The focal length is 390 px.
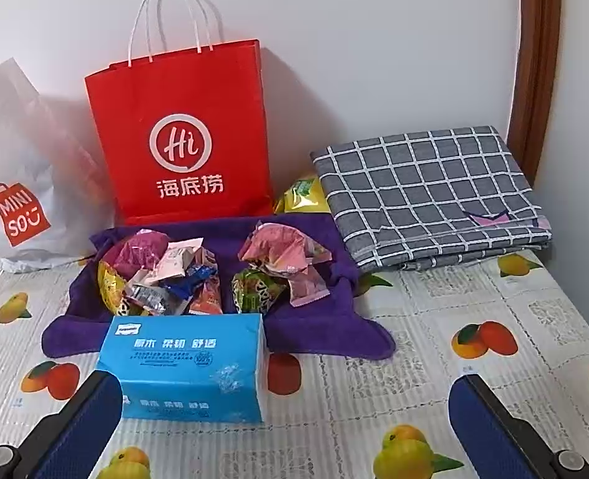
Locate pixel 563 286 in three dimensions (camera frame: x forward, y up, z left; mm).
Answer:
(569, -77, -487)

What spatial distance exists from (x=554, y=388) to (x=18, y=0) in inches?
34.68

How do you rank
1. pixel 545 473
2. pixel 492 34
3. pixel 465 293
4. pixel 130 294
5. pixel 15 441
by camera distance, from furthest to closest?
pixel 492 34 > pixel 465 293 > pixel 130 294 > pixel 15 441 > pixel 545 473

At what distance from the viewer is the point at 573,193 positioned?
1.722 feet

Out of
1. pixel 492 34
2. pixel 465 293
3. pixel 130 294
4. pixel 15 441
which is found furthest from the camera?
pixel 492 34

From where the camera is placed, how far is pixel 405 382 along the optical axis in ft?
1.12

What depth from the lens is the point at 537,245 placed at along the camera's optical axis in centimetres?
50.7

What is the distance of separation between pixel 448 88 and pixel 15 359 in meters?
0.76

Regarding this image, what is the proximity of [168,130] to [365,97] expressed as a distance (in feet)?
1.02

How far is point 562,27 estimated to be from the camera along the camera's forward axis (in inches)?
17.65

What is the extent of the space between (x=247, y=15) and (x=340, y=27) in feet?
0.46

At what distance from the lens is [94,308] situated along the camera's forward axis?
0.43 m

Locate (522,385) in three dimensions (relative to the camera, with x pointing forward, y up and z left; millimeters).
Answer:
(317, -142, -231)

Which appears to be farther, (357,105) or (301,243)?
(357,105)

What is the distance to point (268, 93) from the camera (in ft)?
1.84

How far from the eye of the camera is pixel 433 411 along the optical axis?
1.013 ft

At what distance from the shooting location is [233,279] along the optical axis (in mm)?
431

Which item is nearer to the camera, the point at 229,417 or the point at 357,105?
the point at 229,417

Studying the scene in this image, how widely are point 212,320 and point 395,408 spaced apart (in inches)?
7.42

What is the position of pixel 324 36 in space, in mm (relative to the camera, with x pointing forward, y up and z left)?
(519, 305, -46)

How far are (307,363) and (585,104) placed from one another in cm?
57.2

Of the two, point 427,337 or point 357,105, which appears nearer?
point 427,337

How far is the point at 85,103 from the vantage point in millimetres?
523
